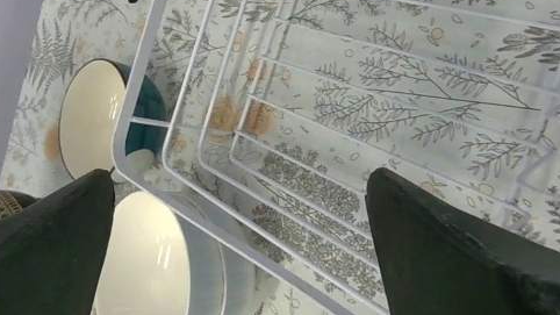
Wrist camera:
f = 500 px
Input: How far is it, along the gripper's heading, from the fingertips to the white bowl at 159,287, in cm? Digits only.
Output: 6.2
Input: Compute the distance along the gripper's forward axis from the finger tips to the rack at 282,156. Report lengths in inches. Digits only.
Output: 5.6
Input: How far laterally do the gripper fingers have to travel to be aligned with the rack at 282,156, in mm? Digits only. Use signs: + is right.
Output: +32
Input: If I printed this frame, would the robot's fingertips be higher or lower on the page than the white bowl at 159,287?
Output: Higher
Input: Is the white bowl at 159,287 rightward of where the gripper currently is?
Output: Nope
